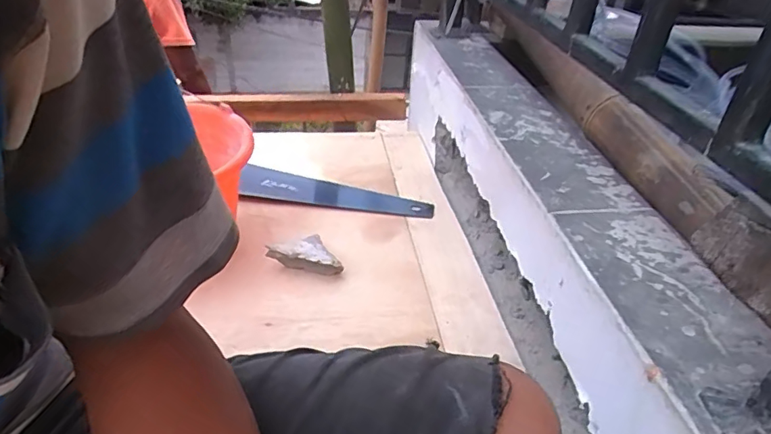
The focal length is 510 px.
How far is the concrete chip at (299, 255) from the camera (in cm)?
69.9
